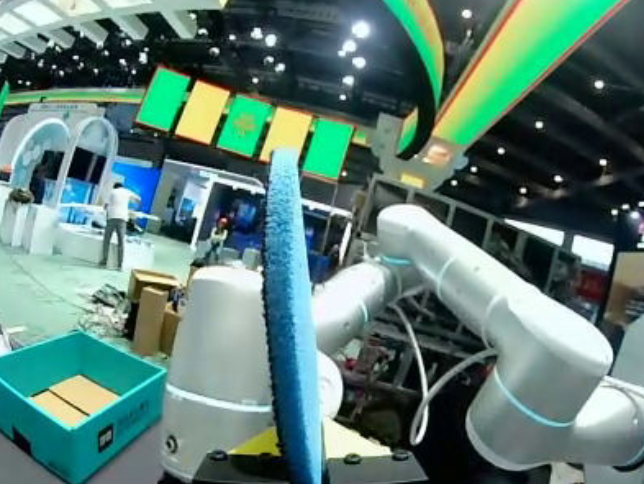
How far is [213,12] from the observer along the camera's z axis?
5.491 metres

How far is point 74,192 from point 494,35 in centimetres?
716.6

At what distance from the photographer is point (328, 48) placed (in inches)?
231.23

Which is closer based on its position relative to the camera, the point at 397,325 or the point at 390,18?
the point at 397,325

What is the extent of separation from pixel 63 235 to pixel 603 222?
1028.6 cm

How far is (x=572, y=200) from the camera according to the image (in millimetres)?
6357

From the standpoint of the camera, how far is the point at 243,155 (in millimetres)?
7199

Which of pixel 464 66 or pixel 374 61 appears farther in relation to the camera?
pixel 374 61

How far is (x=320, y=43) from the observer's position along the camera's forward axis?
19.076ft

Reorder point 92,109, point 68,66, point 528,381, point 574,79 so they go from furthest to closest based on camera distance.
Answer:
1. point 68,66
2. point 92,109
3. point 574,79
4. point 528,381

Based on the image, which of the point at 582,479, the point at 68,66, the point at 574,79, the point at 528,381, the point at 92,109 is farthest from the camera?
the point at 68,66

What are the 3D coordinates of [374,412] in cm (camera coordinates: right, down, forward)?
(38.2, 121.9, 227.0)

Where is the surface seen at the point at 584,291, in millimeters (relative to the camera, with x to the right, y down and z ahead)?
(5235, 770, 5439)

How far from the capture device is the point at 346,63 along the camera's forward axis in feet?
20.128

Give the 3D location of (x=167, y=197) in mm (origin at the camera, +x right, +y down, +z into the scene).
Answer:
(-3287, -1031, 6940)

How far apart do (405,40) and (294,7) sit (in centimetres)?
205.9

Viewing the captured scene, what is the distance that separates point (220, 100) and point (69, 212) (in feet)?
12.801

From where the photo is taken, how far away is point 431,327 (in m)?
2.296

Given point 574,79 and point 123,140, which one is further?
point 123,140

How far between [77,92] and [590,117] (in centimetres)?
1136.2

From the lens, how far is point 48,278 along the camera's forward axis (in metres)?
3.450

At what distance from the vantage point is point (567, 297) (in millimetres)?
2171

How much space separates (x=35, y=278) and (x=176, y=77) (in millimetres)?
5331
